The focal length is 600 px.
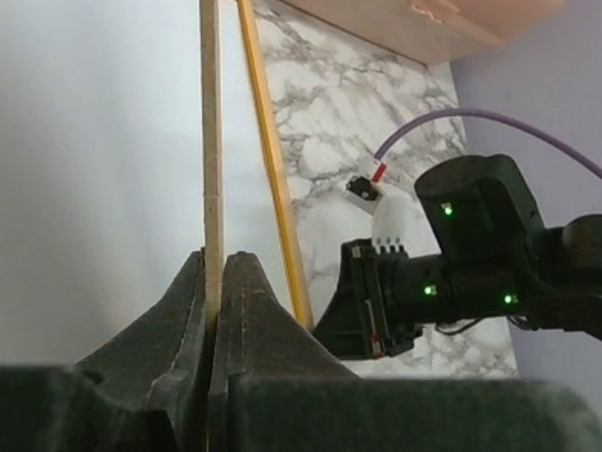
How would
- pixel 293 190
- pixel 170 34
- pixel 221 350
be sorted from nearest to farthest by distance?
pixel 221 350 < pixel 170 34 < pixel 293 190

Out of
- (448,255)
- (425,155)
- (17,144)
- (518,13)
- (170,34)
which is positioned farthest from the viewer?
(425,155)

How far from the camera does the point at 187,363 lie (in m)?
0.080

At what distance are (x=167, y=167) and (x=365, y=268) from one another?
0.621 feet

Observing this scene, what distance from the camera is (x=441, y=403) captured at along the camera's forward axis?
34mm

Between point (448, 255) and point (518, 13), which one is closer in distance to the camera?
point (448, 255)

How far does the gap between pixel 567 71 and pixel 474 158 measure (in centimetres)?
56.1

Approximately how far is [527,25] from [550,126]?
0.562 ft

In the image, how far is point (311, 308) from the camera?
61.2 cm

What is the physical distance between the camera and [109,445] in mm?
44

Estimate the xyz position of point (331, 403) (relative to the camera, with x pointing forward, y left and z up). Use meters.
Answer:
(0.033, -0.002, -0.010)

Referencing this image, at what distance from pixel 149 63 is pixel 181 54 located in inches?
1.48

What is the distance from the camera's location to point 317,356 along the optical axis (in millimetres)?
84

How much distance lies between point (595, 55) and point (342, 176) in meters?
0.461

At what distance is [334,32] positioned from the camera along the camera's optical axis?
0.770m

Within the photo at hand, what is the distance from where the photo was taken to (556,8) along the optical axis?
0.804 metres

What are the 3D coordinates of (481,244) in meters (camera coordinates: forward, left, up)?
(0.448, -0.130, -0.013)

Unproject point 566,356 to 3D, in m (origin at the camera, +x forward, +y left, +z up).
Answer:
(0.911, -0.383, -0.188)

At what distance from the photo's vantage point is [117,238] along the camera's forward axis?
0.462m

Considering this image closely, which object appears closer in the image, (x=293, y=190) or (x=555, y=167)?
(x=293, y=190)

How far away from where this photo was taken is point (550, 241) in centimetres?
45.2

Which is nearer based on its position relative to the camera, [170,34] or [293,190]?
[170,34]

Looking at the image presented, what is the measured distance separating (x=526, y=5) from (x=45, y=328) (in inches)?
27.44
